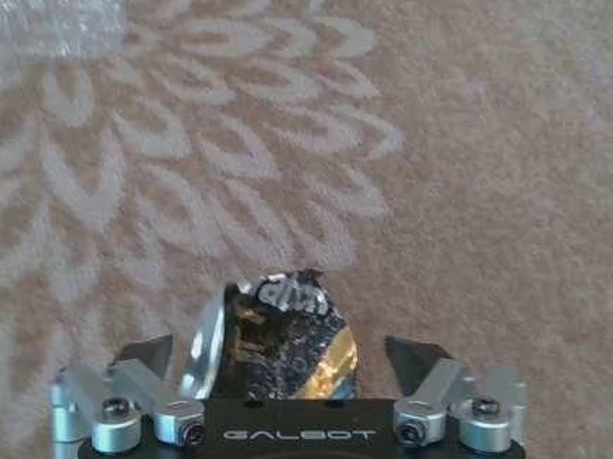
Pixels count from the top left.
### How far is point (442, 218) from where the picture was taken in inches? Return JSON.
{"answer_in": 14.4}

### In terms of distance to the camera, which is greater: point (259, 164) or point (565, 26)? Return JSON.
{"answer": "point (565, 26)"}

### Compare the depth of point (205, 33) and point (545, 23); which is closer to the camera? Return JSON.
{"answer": "point (205, 33)"}

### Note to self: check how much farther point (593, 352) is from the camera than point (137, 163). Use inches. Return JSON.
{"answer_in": 2.0}

